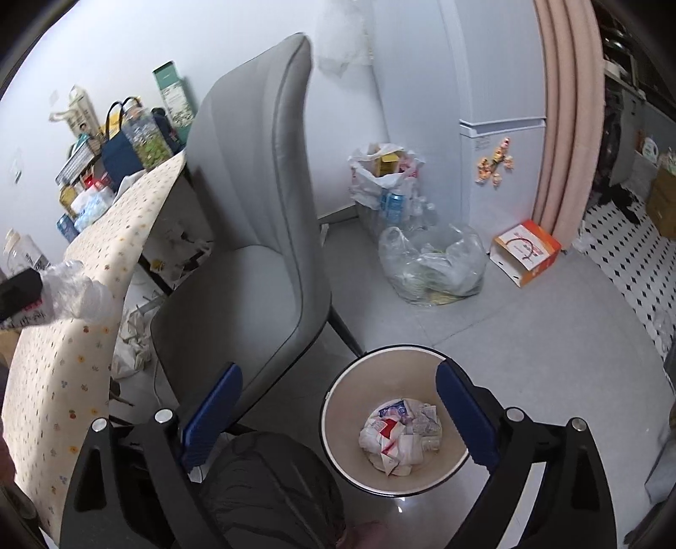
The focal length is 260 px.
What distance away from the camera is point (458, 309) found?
0.865 meters

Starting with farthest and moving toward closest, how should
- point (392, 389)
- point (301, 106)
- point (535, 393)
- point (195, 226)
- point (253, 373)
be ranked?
1. point (195, 226)
2. point (535, 393)
3. point (392, 389)
4. point (253, 373)
5. point (301, 106)

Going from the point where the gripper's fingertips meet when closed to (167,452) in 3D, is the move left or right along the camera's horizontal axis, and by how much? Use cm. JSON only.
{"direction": "left", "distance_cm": 5.1}

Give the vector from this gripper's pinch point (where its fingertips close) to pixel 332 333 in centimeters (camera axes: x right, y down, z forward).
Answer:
(-2.1, 12.1, 80.5)

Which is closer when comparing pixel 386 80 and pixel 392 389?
pixel 392 389

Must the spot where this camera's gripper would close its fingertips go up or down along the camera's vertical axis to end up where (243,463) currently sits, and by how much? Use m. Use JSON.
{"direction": "down", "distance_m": 0.169}

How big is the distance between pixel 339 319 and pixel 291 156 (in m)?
0.443

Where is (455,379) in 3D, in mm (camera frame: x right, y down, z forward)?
(47, 36, 93)

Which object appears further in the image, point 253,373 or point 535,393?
point 535,393

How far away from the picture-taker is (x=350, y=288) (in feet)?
3.451

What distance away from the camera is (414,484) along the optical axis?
0.312 m

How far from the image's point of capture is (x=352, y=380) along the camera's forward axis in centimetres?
42.3

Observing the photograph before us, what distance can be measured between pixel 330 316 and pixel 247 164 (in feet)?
1.330

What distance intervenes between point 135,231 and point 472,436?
405 mm

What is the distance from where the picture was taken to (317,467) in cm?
30.0

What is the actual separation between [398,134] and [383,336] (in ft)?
2.682

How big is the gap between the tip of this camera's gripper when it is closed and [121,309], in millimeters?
257

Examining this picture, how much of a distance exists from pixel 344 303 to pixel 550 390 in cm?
83.9

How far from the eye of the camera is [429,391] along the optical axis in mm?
496

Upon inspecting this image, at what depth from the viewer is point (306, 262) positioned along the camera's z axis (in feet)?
1.272

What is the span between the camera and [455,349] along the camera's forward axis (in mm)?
781

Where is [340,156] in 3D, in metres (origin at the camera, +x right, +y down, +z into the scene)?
(0.010, -0.610, 1.074)

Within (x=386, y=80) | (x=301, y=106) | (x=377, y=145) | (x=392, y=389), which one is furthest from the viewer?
(x=377, y=145)

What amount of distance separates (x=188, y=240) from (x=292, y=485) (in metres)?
1.188

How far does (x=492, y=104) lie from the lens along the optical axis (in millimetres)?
497

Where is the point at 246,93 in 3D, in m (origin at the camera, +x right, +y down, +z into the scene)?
(-0.184, -0.396, 0.390)
